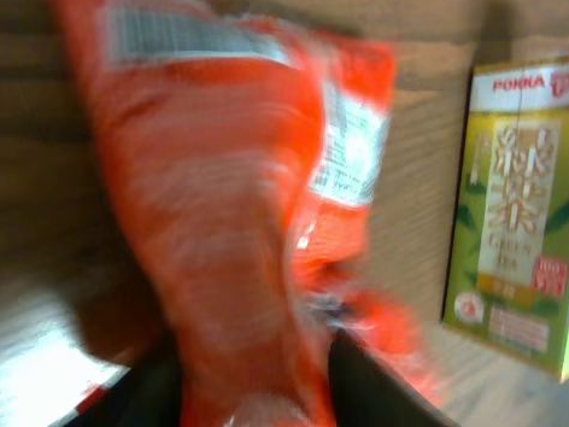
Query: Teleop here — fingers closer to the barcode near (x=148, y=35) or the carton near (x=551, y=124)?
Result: The barcode.
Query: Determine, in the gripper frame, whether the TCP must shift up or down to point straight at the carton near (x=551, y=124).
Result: Up.
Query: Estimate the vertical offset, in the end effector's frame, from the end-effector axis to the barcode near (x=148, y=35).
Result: 0.068 m up.
